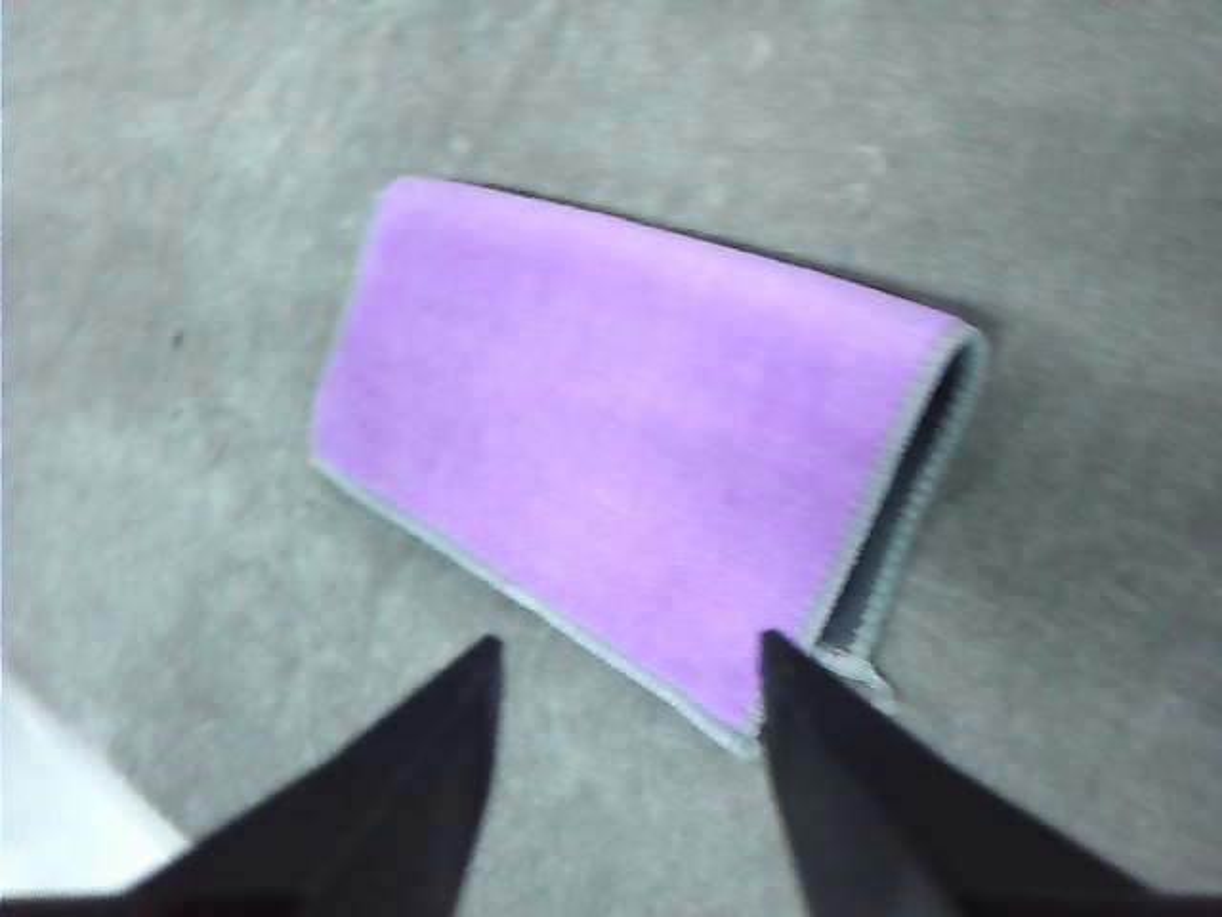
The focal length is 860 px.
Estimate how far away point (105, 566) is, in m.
0.424
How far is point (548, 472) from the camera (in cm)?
28.5
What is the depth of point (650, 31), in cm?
32.4
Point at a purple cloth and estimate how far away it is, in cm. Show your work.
Position in the image: (646, 425)
Opposite edges: (508, 590), (692, 239)
Size in pixels = sqrt((692 - 508)^2 + (590 - 239)^2) = 396 px
Physical size: about 13.0 cm
Distance = focal length * physical size / size in pixels = 860 * 13.0 / 396 = 28.2 cm
